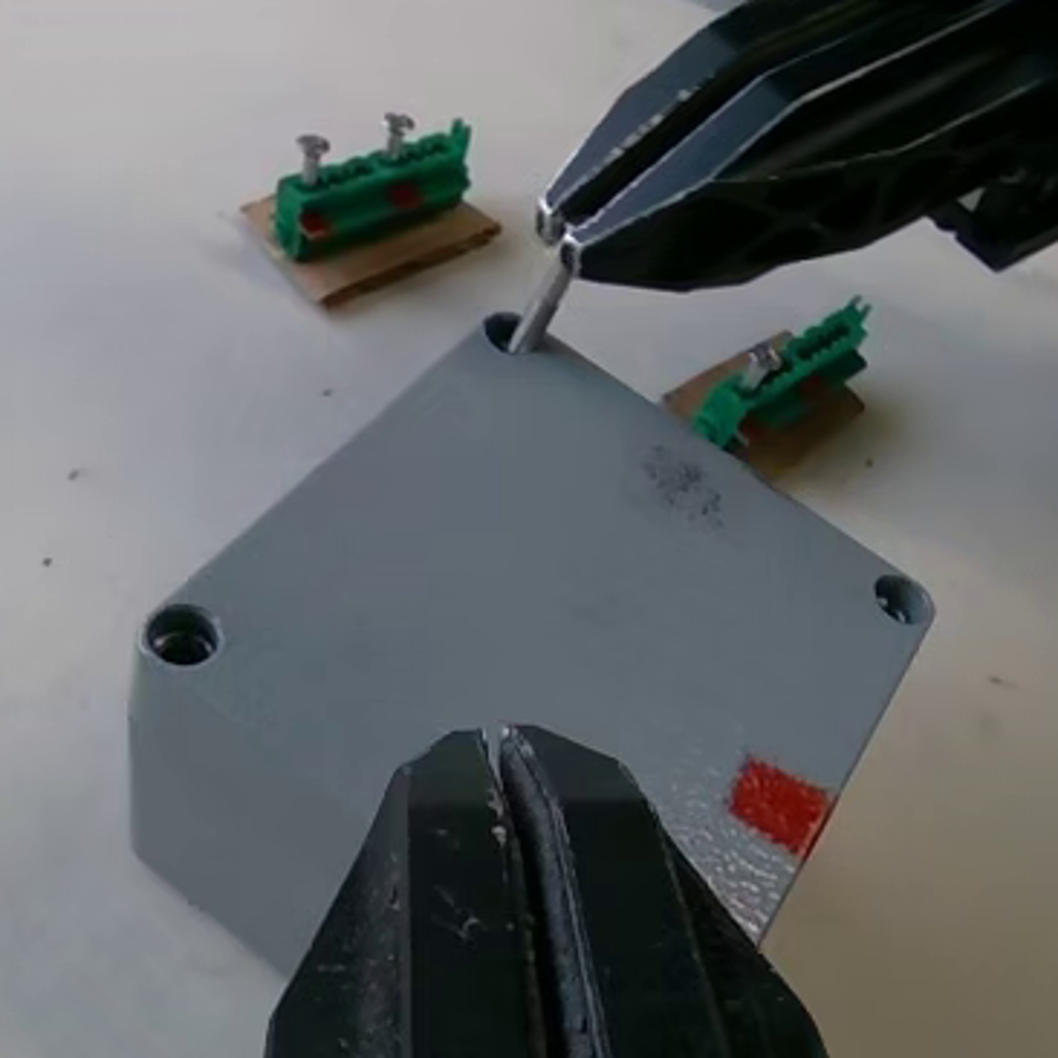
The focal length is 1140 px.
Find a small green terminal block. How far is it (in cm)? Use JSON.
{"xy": [357, 200], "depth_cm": 22.9}
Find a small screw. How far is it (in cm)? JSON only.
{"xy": [310, 143], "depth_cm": 21.7}
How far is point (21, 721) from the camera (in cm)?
17.2
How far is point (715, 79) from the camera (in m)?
0.142
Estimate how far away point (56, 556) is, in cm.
18.8
